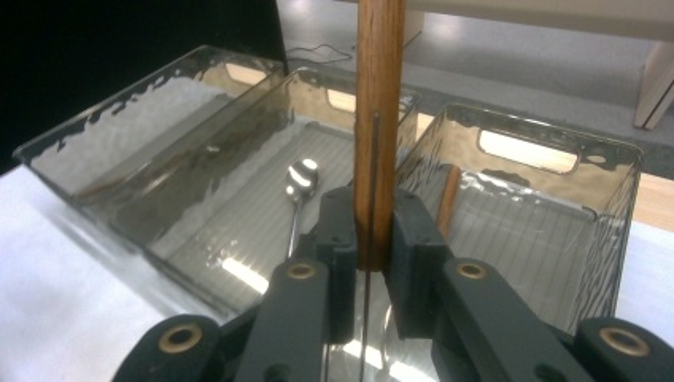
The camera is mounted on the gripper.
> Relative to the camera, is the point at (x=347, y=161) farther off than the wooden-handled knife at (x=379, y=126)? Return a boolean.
True
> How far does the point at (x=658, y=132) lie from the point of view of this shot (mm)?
Looks like 1357 mm.
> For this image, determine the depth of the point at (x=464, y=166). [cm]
Estimated at 36.4 cm.
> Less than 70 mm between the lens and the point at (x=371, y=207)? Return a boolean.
False
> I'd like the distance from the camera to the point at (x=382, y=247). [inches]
Maybe 3.6 in.
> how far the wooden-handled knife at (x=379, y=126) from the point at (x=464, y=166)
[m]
About 0.308 m.
